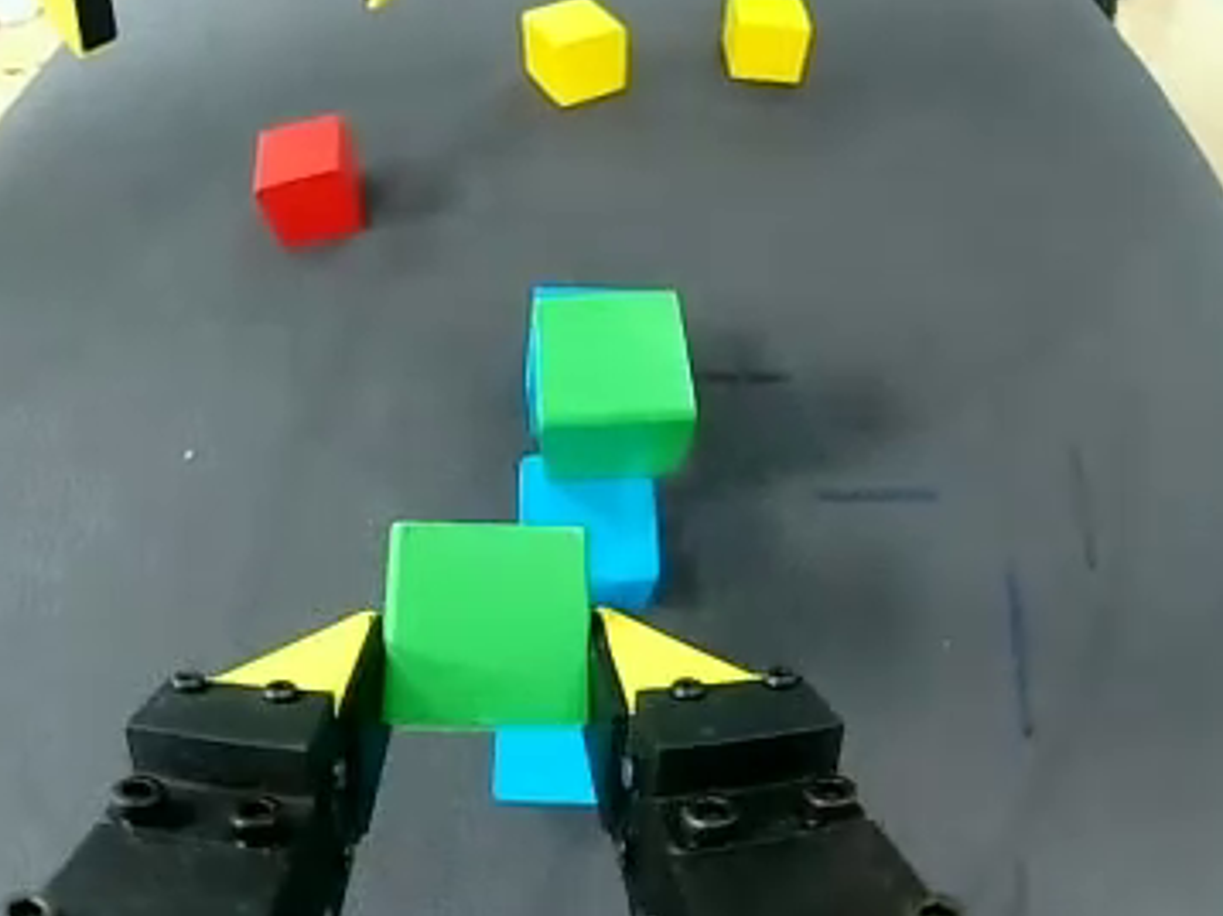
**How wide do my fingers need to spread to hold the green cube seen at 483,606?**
2.9 cm

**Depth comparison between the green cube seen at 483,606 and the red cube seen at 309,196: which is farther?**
The red cube

